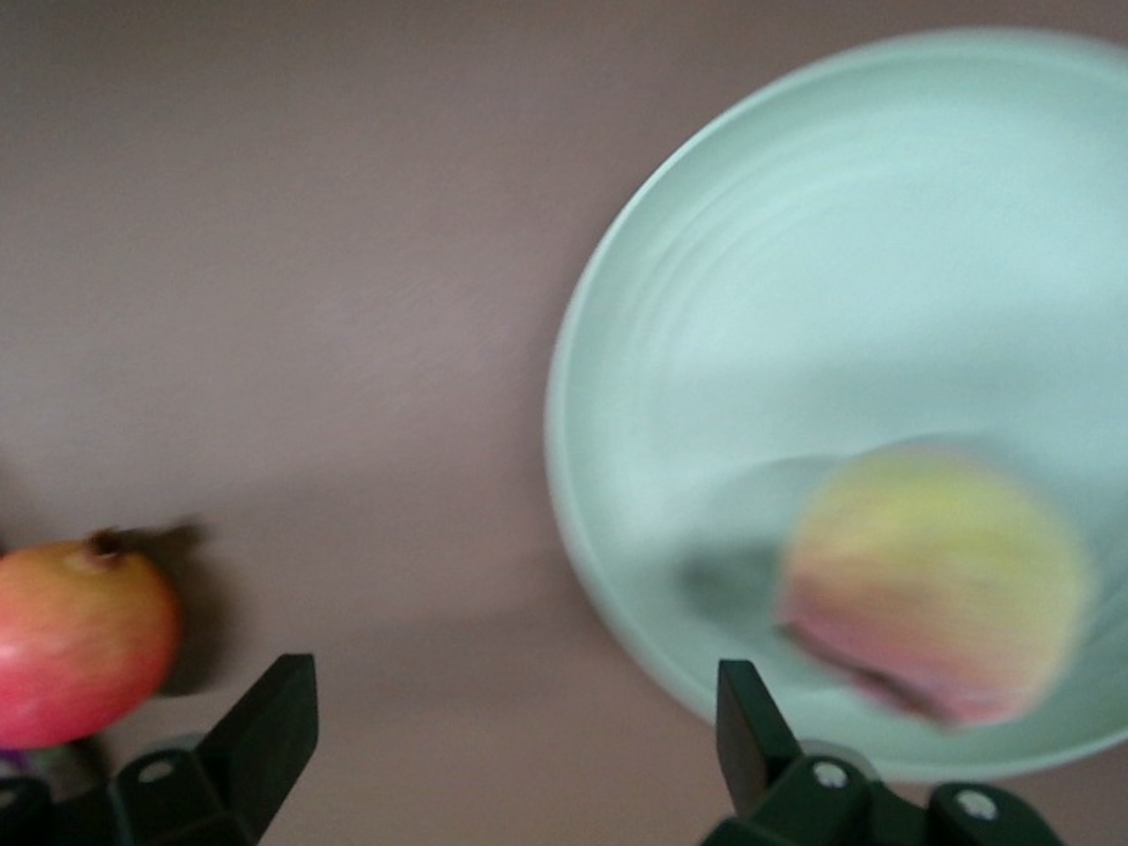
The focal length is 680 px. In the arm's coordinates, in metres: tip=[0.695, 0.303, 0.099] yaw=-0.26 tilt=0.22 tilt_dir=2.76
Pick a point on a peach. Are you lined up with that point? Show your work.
Peach: pixel (933, 586)
Going straight down, the gripper lands at: (584, 573)
Offset right in the picture: about 0.103 m
Offset up in the picture: about 0.012 m
Picture right, in the arm's axes = (cos(yaw), sin(yaw)) = (cos(-0.26), sin(-0.26)) = (0.966, -0.257)
Picture up, in the arm's axes = (-sin(yaw), cos(yaw)) = (0.257, 0.966)
Move = offset right * picture right + offset up * picture up = 0.103 * (0.966, -0.257) + 0.012 * (0.257, 0.966) = (0.103, -0.015) m
Target = tip + move = (0.695, 0.303) + (0.103, -0.015) = (0.798, 0.288) m
Length of the move = sqrt(0.103^2 + (-0.015)^2) = 0.104 m
Lined up (within 0.02 m)? 0.104 >= 0.02, so no
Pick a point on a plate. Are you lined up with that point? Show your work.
Plate: pixel (846, 265)
Going straight down, the gripper lands at: (584, 573)
Offset right in the picture: about 0.089 m
Offset up in the picture: about 0.106 m
Picture right, in the arm's axes = (cos(yaw), sin(yaw)) = (cos(-0.26), sin(-0.26)) = (0.966, -0.257)
Picture up, in the arm's axes = (-sin(yaw), cos(yaw)) = (0.257, 0.966)
Move = offset right * picture right + offset up * picture up = 0.089 * (0.966, -0.257) + 0.106 * (0.257, 0.966) = (0.113, 0.080) m
Target = tip + move = (0.695, 0.303) + (0.113, 0.080) = (0.808, 0.383) m
Length of the move = sqrt(0.113^2 + 0.080^2) = 0.138 m
Lined up (within 0.02 m)? 0.138 >= 0.02, so no
